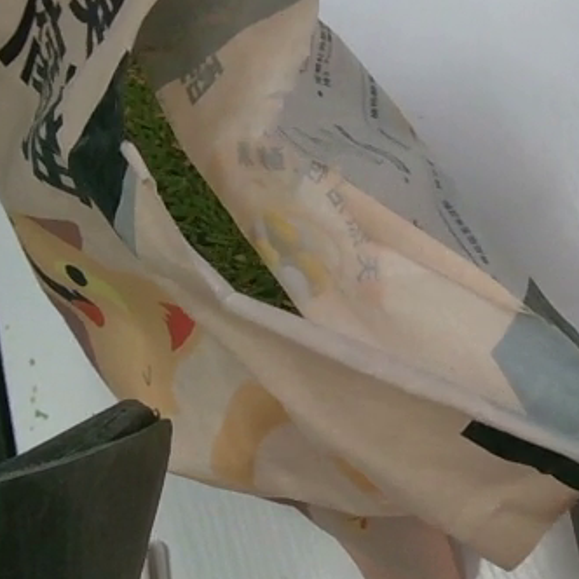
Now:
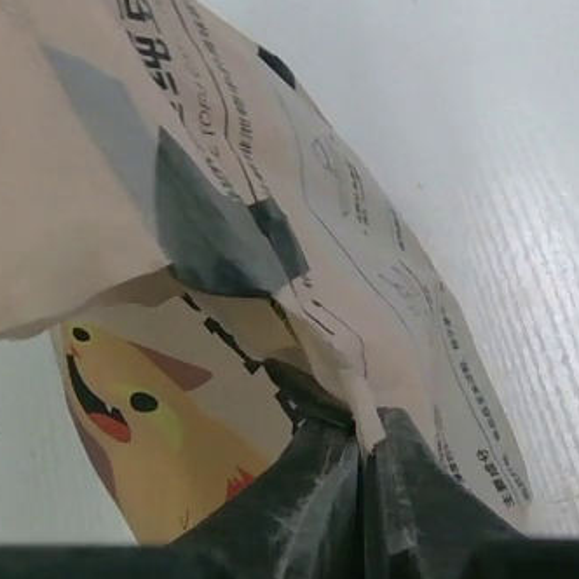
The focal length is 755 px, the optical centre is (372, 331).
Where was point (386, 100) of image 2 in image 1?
[377, 43]
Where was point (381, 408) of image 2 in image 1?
moved
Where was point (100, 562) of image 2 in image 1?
on the gripper
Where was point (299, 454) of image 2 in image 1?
on the gripper
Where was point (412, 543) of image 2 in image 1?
on the gripper
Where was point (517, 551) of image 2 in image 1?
on the gripper
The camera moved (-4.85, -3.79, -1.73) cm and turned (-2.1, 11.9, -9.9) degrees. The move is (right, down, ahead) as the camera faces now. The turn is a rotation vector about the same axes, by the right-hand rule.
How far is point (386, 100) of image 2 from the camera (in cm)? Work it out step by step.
Same point in image 1: (377, 43)
Lens distortion: small
Corrected for the turn = (377, 43) rotated by (2.1, -11.9, 9.9) degrees = (272, -2)
Disparity in x = 272 - 386 = -114 px
Pixels from centre = 272 - 372 = -100 px
Depth = (focal length · move right - pixels from centre · move ahead) / disparity = (755 · (-4.85) - (-100) · (-1.73)) / (-114) = (-3661.75 - 173) / (-114) = -3834.75 / (-114) = 33.6 cm
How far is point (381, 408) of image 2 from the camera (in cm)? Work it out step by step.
Same point in image 1: it moved, so can't triangulate
Depth by eye ≈ 12.6 cm
